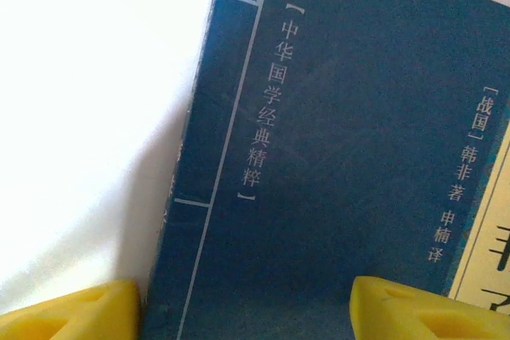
three-part end effector move to the book (centimetres): right: 2.7, up: 3.8, forward: 1.5
